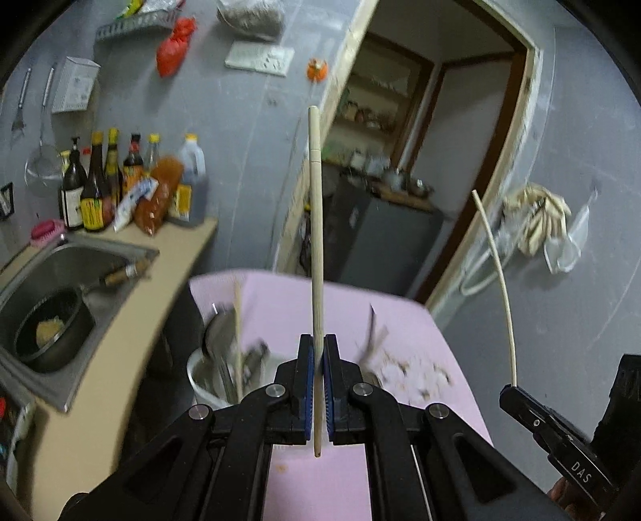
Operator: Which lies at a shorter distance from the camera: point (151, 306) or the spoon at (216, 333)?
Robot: The spoon at (216, 333).
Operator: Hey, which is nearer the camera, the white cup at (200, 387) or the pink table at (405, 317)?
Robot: The white cup.
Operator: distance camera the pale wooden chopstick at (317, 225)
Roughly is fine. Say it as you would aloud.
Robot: Eleven centimetres.
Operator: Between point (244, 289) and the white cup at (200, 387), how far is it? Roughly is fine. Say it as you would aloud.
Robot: Twenty-six centimetres.
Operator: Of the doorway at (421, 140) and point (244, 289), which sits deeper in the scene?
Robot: The doorway at (421, 140).
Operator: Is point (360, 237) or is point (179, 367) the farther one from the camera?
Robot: Point (360, 237).
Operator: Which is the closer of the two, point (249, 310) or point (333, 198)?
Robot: Point (249, 310).
